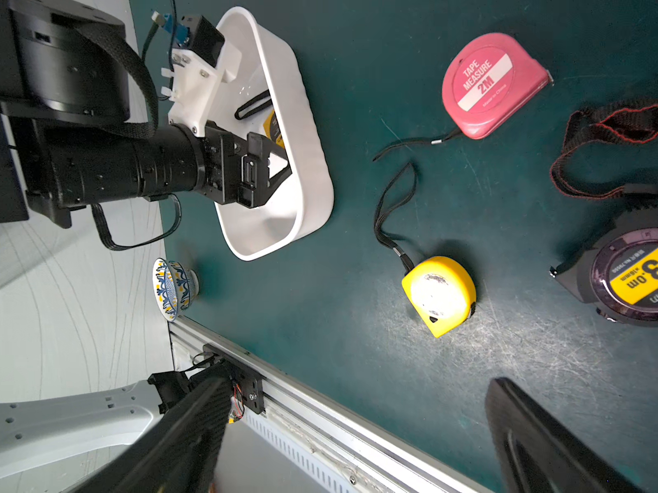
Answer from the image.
pixel (501, 207) observed depth	22 centimetres
sensor-to-pixel (100, 435) distance	36 centimetres
camera depth of pixel (643, 425)	17 centimetres
